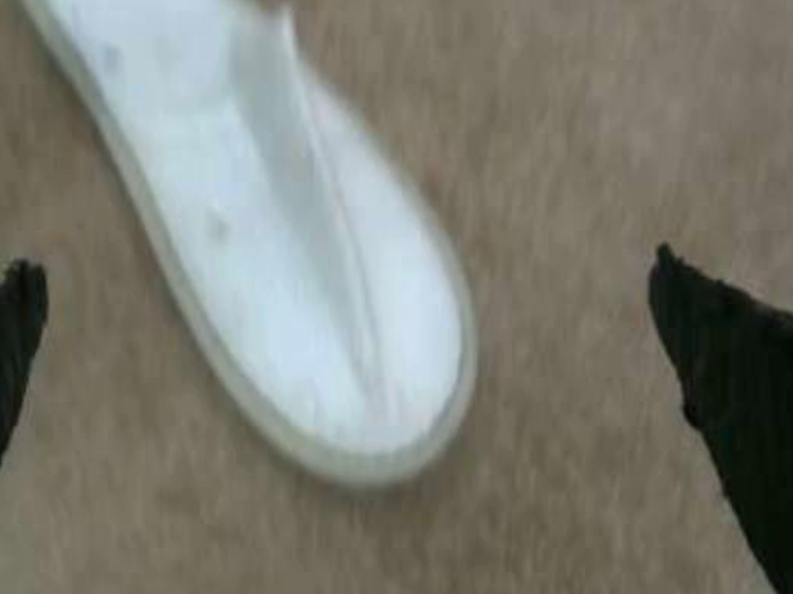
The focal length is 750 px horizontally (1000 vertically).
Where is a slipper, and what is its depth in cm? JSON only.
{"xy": [304, 255], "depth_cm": 29.4}
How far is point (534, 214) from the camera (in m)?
0.35
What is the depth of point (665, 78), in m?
0.40
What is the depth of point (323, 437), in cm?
27.3
